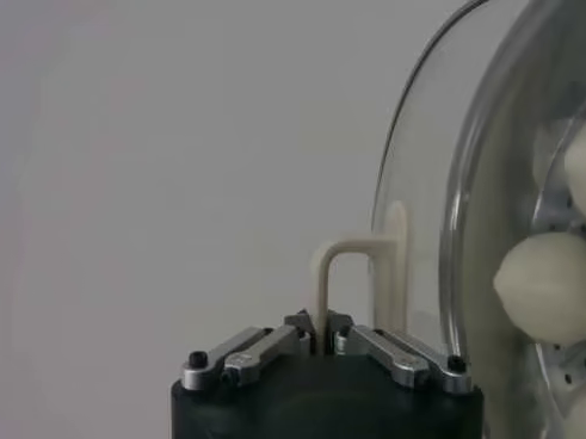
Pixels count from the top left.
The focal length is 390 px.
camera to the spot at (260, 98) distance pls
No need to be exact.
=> 0.51 metres
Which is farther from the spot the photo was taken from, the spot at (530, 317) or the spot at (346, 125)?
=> the spot at (346, 125)
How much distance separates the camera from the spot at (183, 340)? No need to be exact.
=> 0.52 metres
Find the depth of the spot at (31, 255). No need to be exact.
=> 0.52 metres
